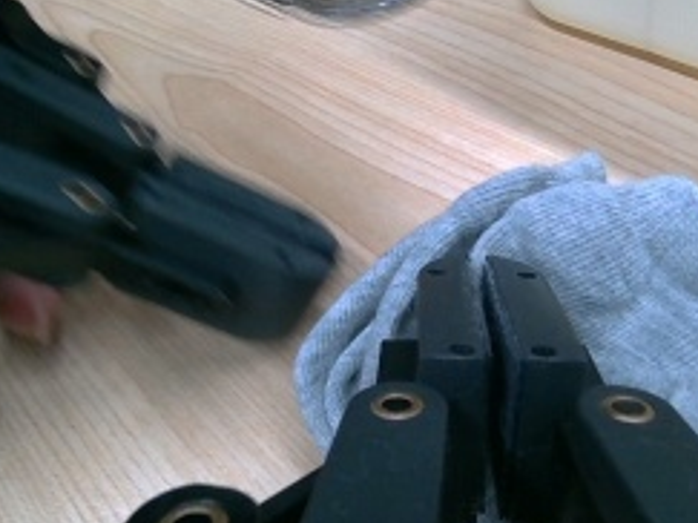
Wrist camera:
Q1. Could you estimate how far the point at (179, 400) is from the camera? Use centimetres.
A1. It's roughly 14.2 cm from the lens.

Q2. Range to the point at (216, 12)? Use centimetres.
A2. The point at (216, 12) sits about 25.0 cm away.

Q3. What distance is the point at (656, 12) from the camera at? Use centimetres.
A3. Looks like 15.6 cm.

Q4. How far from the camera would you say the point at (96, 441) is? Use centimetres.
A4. I'd say 14.2 cm.

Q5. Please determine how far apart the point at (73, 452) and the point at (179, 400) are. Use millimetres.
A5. It comes to 25 mm.

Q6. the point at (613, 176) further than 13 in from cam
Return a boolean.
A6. False

